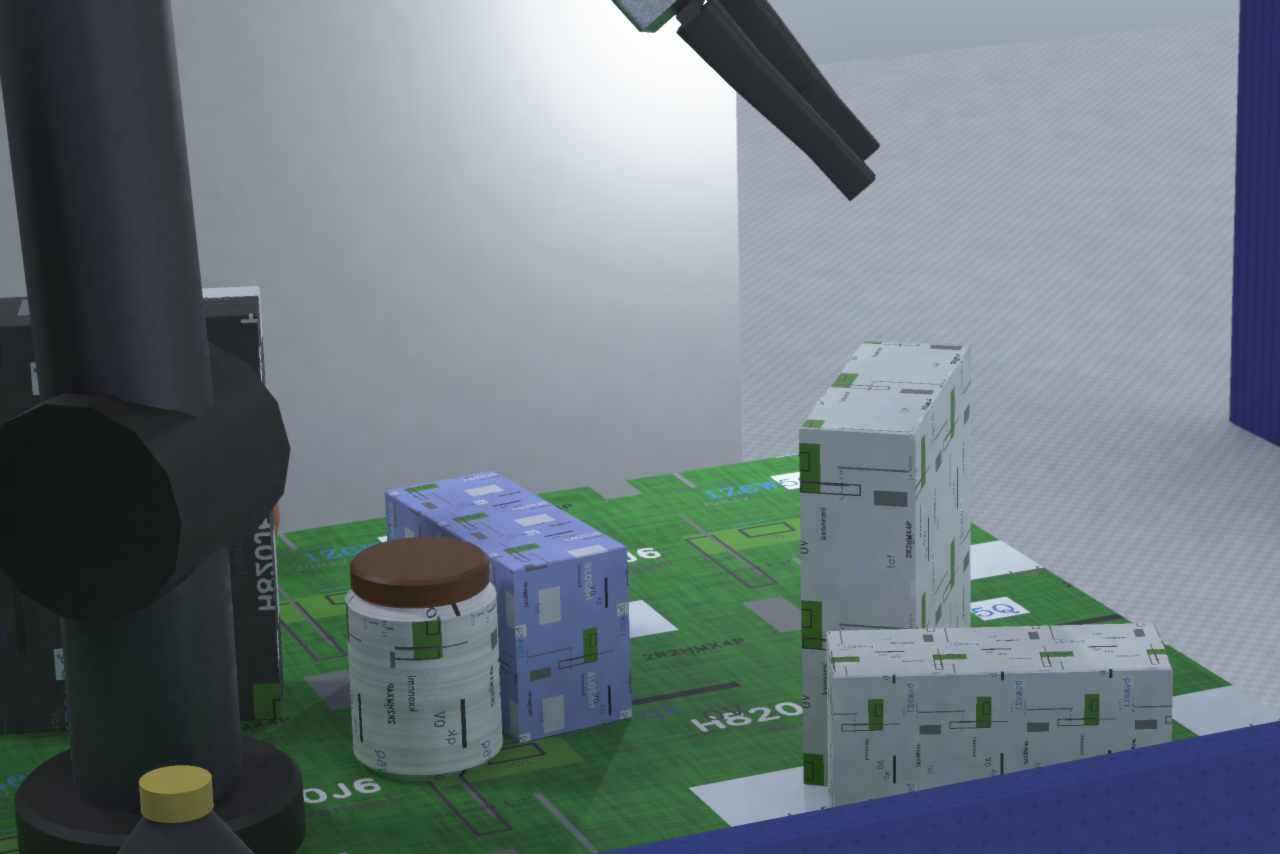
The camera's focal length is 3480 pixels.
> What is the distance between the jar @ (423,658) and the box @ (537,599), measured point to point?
8 centimeters
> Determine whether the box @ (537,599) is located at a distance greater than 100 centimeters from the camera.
yes
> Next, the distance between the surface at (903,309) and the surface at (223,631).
355 centimeters
